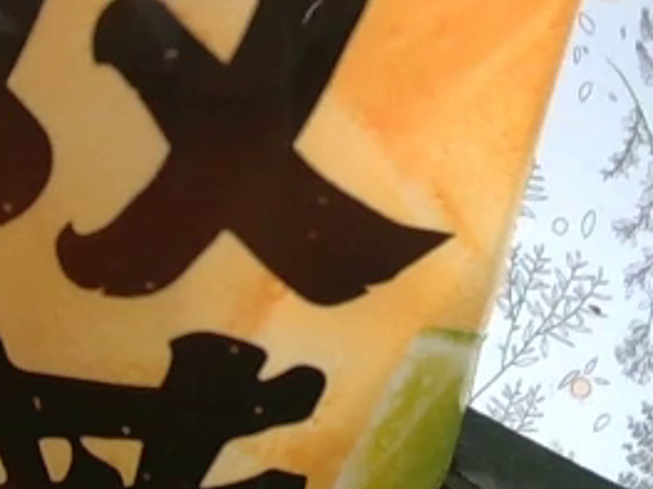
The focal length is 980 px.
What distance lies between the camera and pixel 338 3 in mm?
54

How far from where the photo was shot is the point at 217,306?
0.062 meters

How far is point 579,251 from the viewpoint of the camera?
0.400m

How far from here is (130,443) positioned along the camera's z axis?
0.066 metres

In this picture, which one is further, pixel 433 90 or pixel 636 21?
pixel 636 21

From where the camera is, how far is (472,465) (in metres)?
0.095

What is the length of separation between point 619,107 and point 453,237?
0.371m

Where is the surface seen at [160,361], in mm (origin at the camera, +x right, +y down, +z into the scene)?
(-11, 8, 63)

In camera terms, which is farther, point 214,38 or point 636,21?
point 636,21

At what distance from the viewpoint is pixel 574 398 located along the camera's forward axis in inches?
15.13

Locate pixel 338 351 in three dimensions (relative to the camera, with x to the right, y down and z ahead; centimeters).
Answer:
(0.1, 0.7, 6.8)

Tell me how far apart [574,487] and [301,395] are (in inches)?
1.33

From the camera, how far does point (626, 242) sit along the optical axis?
404 mm

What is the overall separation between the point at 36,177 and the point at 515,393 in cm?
34.1

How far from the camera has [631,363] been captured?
39.2 cm

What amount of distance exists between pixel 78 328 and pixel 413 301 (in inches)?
0.91
